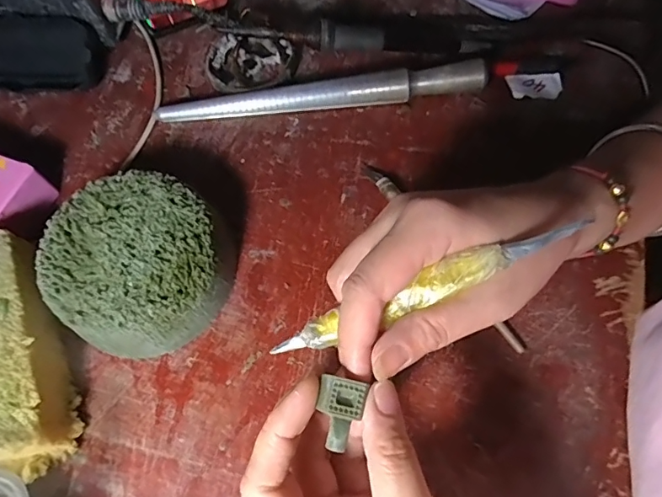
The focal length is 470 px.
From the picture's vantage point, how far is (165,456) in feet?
0.857

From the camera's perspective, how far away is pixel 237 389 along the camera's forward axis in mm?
275

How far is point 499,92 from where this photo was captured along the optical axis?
1.172 feet

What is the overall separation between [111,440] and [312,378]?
145 mm

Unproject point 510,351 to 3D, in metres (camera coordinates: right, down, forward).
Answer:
(0.107, 0.061, 0.279)

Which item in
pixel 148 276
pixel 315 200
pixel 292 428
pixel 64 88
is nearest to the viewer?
pixel 292 428

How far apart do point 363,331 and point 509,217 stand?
3.18 inches

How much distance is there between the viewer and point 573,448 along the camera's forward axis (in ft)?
0.849

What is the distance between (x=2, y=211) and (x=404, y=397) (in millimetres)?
273

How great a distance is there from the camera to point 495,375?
0.902 ft

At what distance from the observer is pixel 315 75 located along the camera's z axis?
0.372 m

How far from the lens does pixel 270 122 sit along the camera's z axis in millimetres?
352

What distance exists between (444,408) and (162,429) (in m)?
0.161

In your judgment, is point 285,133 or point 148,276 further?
point 285,133

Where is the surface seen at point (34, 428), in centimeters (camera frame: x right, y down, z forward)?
(-14.8, 9.0, 23.4)

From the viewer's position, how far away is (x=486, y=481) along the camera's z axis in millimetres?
252

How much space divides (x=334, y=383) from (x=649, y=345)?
16.2cm

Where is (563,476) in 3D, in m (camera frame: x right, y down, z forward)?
(0.125, 0.123, 0.252)

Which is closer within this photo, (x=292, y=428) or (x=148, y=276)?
(x=292, y=428)

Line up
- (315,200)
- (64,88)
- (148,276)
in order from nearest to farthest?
1. (148,276)
2. (315,200)
3. (64,88)

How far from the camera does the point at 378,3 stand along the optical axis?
396mm

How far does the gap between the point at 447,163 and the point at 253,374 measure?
19.9 cm
